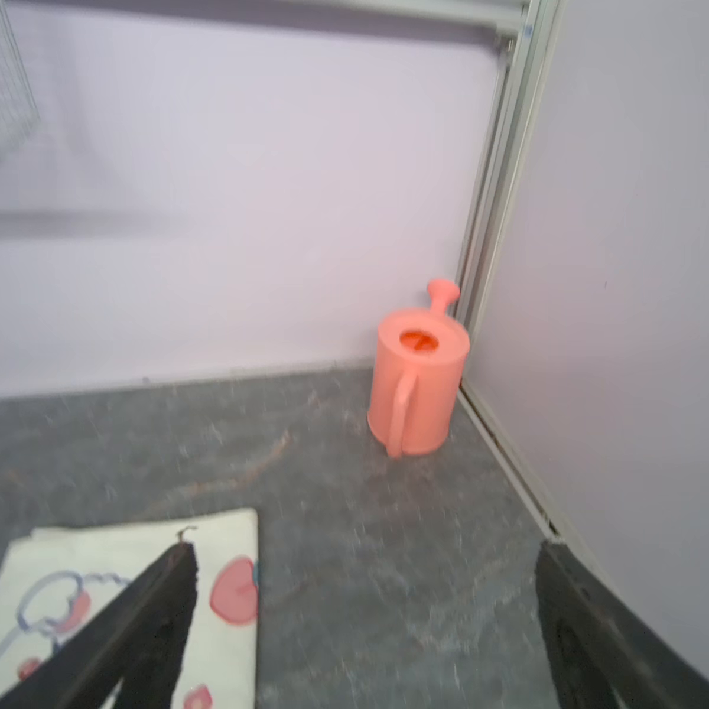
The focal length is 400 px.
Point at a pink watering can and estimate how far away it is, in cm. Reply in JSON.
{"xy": [418, 393], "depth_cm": 39.2}
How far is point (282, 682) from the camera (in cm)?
26.8
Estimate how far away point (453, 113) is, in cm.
45.2
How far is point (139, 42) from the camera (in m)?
0.352
